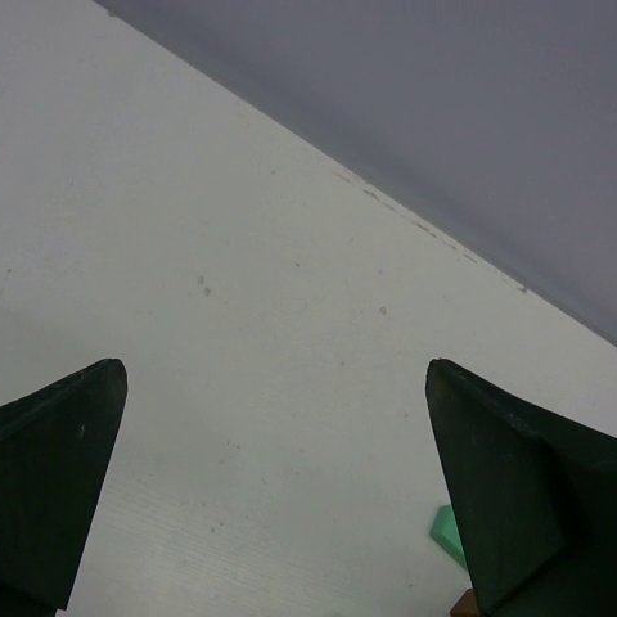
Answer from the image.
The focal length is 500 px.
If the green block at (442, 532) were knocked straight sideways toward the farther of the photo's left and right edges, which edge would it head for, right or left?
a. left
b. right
a

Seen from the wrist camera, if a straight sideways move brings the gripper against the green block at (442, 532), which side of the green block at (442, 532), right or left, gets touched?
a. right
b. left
b

